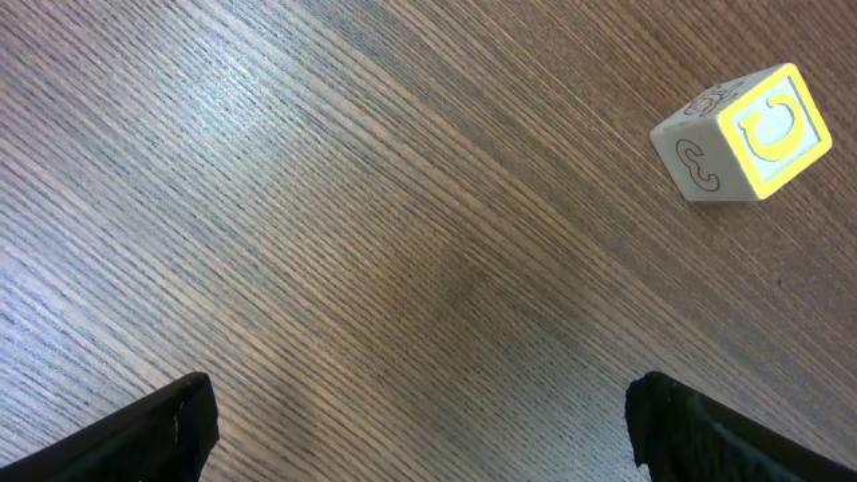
Q1. For a straight-on approach to the cube, what lateral and vertical repositioning does the gripper need first?
a) 9.2 cm to the left and 4.5 cm down b) 9.2 cm to the left and 4.5 cm up c) 9.2 cm to the right and 4.5 cm down d) 9.2 cm to the right and 4.5 cm up
A1. d

Q2. Along the viewing direction, how far away is the cube?
a) 17.9 cm b) 36.7 cm c) 25.6 cm d) 12.5 cm
A2. d

